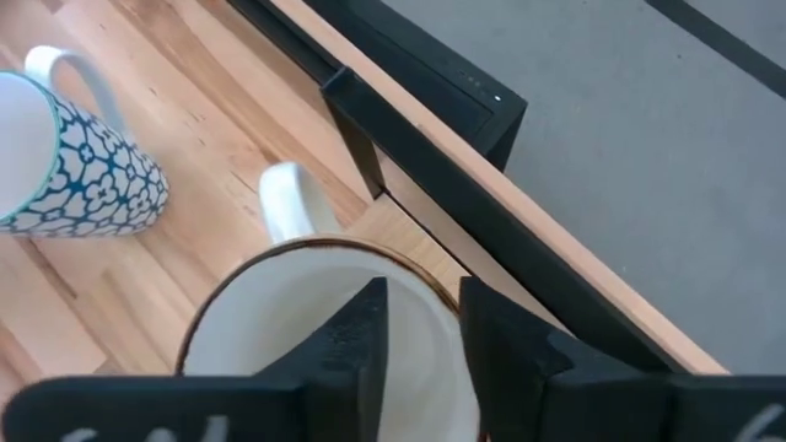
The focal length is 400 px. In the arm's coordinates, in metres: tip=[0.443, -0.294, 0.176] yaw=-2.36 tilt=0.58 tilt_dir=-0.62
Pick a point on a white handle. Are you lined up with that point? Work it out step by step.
White handle: pixel (44, 55)
Where the gripper would land: (427, 290)
Gap right in the picture ≈ -0.211 m
Gap up in the picture ≈ 0.134 m
Picture right, in the arm's axes = (cos(yaw), sin(yaw)) = (cos(-2.36), sin(-2.36)) = (-0.710, -0.704)
Picture up, in the arm's axes = (-sin(yaw), cos(yaw)) = (0.704, -0.710)
Move = gap right × picture right + gap up × picture up = -0.211 × (-0.710, -0.704) + 0.134 × (0.704, -0.710) = (0.244, 0.053) m
Goal = tip + move = (0.443, -0.294) + (0.244, 0.053) = (0.687, -0.241) m
Distance to move = √(0.244² + 0.053²) = 0.250 m
Lined up (within 0.02 m)? 0.250 ≥ 0.02, so no
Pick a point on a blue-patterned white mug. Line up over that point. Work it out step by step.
Blue-patterned white mug: pixel (82, 183)
Where the gripper would land: (427, 290)
Gap right in the picture ≈ -0.189 m
Gap up in the picture ≈ 0.062 m
Picture right, in the arm's axes = (cos(yaw), sin(yaw)) = (cos(-2.36), sin(-2.36)) = (-0.710, -0.704)
Picture up, in the arm's axes = (-sin(yaw), cos(yaw)) = (0.704, -0.710)
Move = gap right × picture right + gap up × picture up = -0.189 × (-0.710, -0.704) + 0.062 × (0.704, -0.710) = (0.178, 0.089) m
Goal = tip + move = (0.443, -0.294) + (0.178, 0.089) = (0.621, -0.205) m
Distance to move = √(0.178² + 0.089²) = 0.199 m
Already lined up (within 0.02 m)? 0.199 ≥ 0.02, so no
